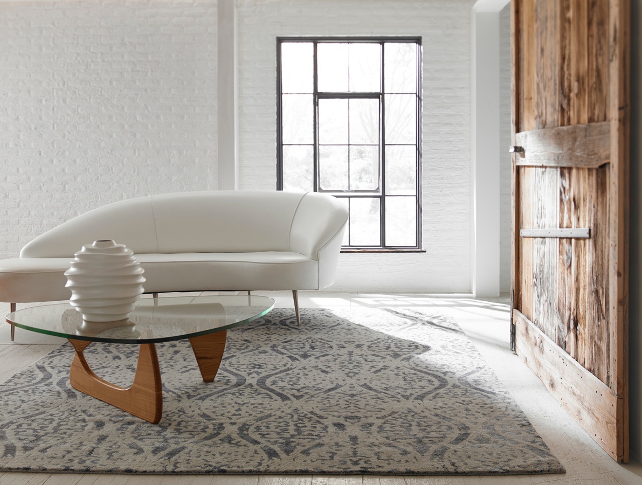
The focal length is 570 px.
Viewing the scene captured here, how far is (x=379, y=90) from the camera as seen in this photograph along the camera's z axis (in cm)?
541

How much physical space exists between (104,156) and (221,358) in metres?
3.33

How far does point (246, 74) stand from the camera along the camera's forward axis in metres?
5.33

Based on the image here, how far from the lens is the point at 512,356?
10.1 feet

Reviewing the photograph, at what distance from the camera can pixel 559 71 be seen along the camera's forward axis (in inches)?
95.7

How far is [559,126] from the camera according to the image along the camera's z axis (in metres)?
2.43

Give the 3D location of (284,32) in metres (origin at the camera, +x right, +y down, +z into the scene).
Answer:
(-0.34, -1.94, 5.30)

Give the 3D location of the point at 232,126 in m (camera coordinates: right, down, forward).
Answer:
(-0.77, -1.02, 5.03)

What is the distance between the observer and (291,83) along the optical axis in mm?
5430

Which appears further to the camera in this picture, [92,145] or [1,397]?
[92,145]

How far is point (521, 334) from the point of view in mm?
2998

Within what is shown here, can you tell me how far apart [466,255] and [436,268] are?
305 mm

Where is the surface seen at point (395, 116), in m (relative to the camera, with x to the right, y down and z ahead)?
(0.70, -1.19, 5.43)

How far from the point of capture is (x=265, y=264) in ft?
11.6

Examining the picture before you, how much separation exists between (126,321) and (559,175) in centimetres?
189

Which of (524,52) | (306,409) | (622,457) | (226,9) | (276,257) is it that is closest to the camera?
(622,457)

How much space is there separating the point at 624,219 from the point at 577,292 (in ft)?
1.59

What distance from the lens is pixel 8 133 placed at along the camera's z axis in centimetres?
536

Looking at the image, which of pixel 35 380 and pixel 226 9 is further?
pixel 226 9

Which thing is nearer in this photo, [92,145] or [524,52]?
[524,52]

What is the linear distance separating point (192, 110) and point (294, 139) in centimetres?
98

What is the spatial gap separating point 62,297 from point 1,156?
2764 millimetres

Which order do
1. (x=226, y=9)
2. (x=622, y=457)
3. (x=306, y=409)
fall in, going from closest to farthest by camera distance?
(x=622, y=457), (x=306, y=409), (x=226, y=9)
